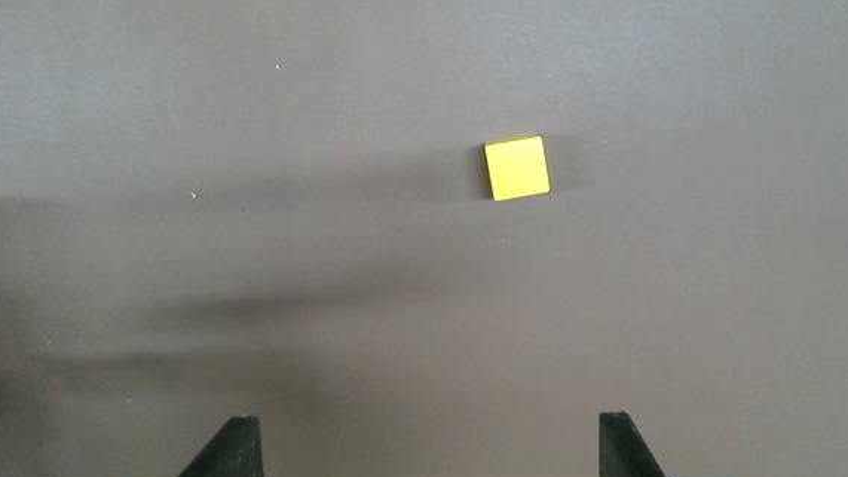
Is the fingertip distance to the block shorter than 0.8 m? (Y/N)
Y.
